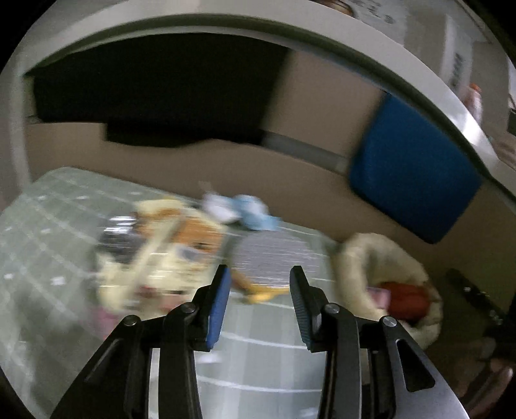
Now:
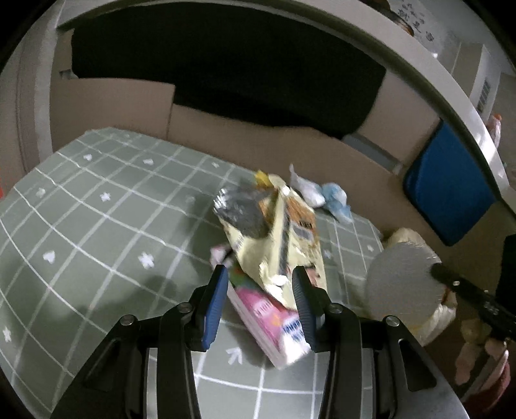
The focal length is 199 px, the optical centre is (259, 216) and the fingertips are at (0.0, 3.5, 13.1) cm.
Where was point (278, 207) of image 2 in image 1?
[157, 231]
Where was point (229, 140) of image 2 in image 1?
[150, 167]
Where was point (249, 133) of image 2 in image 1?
[165, 158]
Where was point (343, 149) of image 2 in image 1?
[265, 154]
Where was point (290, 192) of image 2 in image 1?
[194, 212]
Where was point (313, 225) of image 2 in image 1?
[214, 244]
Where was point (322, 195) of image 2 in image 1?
[235, 209]
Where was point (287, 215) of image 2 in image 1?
[171, 239]
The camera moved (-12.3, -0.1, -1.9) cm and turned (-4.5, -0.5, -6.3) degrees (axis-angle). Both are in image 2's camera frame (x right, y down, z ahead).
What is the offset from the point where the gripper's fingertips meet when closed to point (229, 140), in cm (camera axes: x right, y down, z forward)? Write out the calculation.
In image 1: (150, 167)
Lens distortion: too large to triangulate
Estimated depth ≈ 31.4 cm
Right of the camera ≈ -5.0 cm
Down from the camera ≈ -12.8 cm
Offset = (right, down, depth) − fingertips = (-5.0, -12.8, 31.4) − (0.0, 3.5, 13.1) = (-5.0, -16.3, 18.3) cm
Between the fingers? no
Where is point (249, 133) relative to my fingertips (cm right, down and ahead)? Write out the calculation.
In image 1: (165, 158)
Lens distortion: too large to triangulate
Estimated depth ≈ 30.4 cm
Right of the camera ≈ -1.6 cm
Down from the camera ≈ -13.4 cm
Offset = (right, down, depth) − fingertips = (-1.6, -13.4, 30.4) − (0.0, 3.5, 13.1) = (-1.6, -16.9, 17.3) cm
Between the fingers? no
